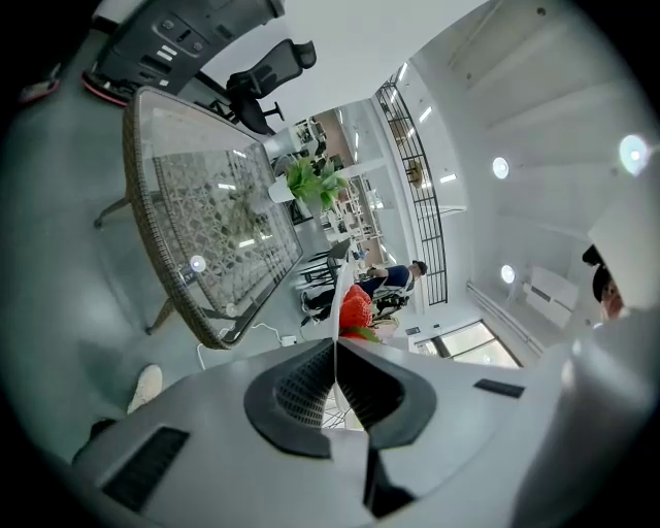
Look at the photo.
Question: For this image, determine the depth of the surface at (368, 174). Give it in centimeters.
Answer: The surface at (368, 174) sits about 486.8 centimeters away.

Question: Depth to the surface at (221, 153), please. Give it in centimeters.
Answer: Around 36.3 centimeters.

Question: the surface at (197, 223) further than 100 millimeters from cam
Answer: yep

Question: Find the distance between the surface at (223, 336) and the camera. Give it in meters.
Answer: It's 0.254 meters away.

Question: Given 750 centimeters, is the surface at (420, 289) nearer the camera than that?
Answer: yep

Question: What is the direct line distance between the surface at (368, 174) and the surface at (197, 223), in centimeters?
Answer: Straight line: 569.2 centimeters.

